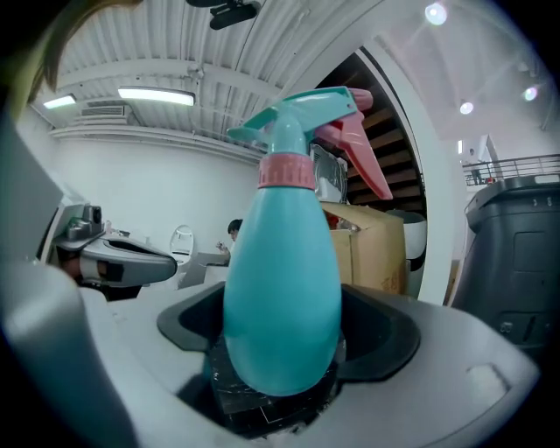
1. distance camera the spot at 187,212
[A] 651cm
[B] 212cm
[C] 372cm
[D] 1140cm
B
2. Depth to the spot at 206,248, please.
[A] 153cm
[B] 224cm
B
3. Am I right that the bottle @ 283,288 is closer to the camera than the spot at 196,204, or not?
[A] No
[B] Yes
B
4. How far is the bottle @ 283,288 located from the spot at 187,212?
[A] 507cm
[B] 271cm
B
